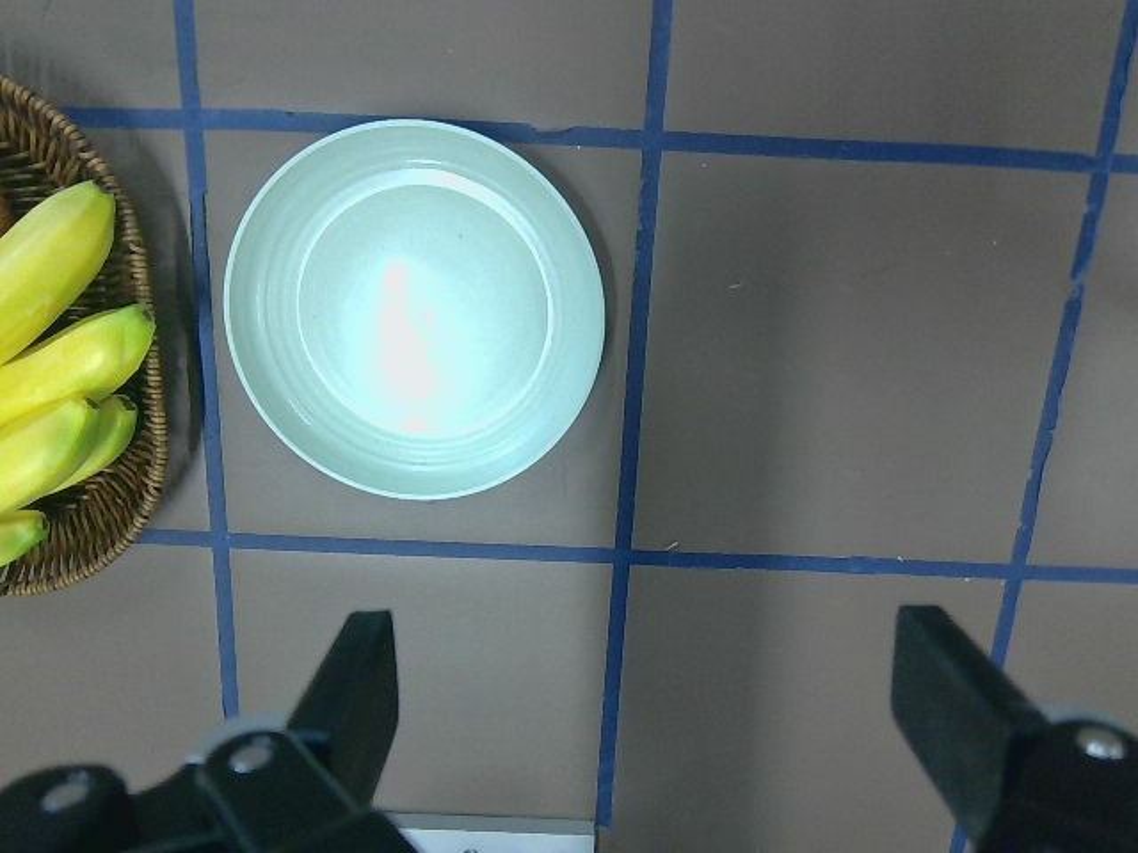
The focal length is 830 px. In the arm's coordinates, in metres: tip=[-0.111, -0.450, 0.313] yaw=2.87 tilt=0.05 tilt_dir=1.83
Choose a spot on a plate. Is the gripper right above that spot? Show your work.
Plate: at (416, 301)
Spot straight below the gripper: (602, 360)
Gap right in the picture ≈ -0.098 m
Gap up in the picture ≈ 0.033 m
Picture right, in the arm's axes = (cos(yaw), sin(yaw)) = (cos(2.87), sin(2.87)) = (-0.963, 0.268)
Picture up, in the arm's axes = (-sin(yaw), cos(yaw)) = (-0.268, -0.963)
Move = gap right × picture right + gap up × picture up = -0.098 × (-0.963, 0.268) + 0.033 × (-0.268, -0.963) = (0.086, -0.058) m
Goal = tip + move = (-0.111, -0.450) + (0.086, -0.058) = (-0.025, -0.508) m
Distance to move = √(0.086² + (-0.058)²) = 0.104 m
Lined up (within 0.02 m)? 0.104 ≥ 0.02, so no
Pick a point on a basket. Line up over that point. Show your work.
Basket: at (96, 516)
Spot straight below the gripper: (602, 360)
Gap right in the picture ≈ -0.283 m
Gap up in the picture ≈ -0.081 m
Picture right, in the arm's axes = (cos(yaw), sin(yaw)) = (cos(2.87), sin(2.87)) = (-0.963, 0.268)
Picture up, in the arm's axes = (-sin(yaw), cos(yaw)) = (-0.268, -0.963)
Move = gap right × picture right + gap up × picture up = -0.283 × (-0.963, 0.268) + (-0.081) × (-0.268, -0.963) = (0.294, 0.002) m
Goal = tip + move = (-0.111, -0.450) + (0.294, 0.002) = (0.183, -0.448) m
Distance to move = √(0.294² + 0.002²) = 0.294 m
Already lined up (within 0.02 m)? 0.294 ≥ 0.02, so no
